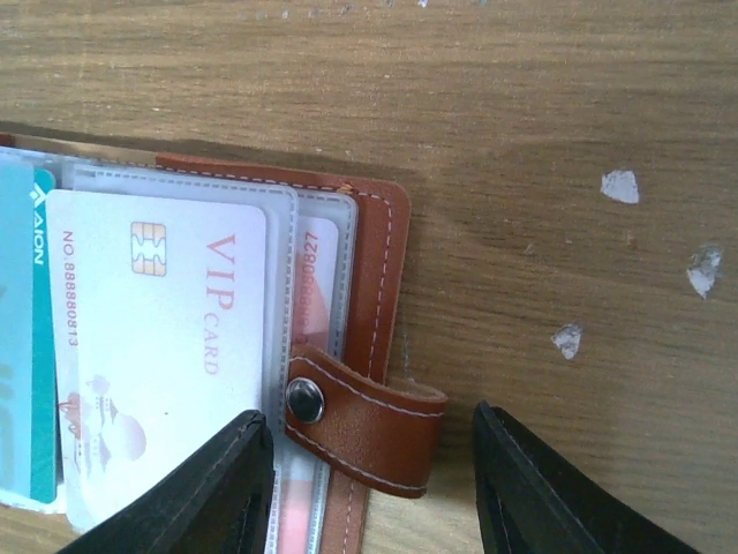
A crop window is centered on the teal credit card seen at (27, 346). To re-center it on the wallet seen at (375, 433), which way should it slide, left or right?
right

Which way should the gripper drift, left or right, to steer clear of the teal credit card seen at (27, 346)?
right

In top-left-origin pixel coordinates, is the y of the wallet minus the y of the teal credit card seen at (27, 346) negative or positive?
positive

